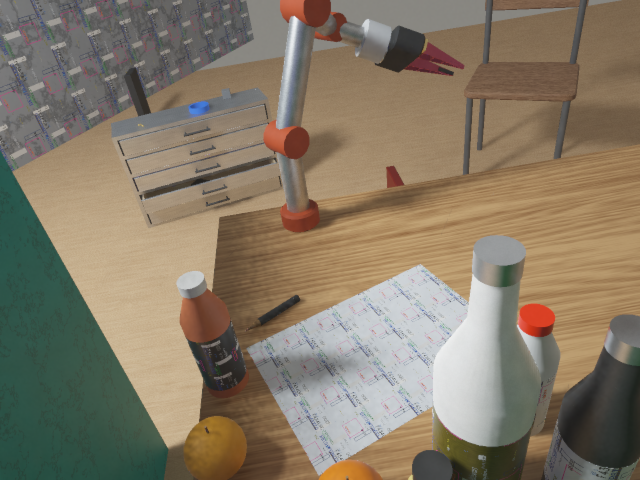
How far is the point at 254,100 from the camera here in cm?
225.7

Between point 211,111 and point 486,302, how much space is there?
2099 mm

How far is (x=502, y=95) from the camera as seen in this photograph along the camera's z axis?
6.579ft

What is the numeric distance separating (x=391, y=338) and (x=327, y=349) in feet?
0.283

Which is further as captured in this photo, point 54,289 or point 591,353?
point 54,289

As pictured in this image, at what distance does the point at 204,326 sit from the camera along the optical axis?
1.729ft

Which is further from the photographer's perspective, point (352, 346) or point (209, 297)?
point (352, 346)

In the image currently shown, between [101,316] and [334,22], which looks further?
[101,316]

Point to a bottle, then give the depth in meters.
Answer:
[487,373], 0.322 meters

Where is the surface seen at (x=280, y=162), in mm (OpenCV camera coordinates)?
(-66, -130, 806)

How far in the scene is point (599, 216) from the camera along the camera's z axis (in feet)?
2.606

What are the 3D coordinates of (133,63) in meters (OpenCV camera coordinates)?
(-1.531, -1.449, 3.948)

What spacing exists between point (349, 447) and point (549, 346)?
0.234m

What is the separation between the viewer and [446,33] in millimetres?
4564

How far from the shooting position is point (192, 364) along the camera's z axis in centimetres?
162.7

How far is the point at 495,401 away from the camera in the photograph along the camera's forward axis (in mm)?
325

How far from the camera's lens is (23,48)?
313.5 cm

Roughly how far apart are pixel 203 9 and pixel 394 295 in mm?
4671
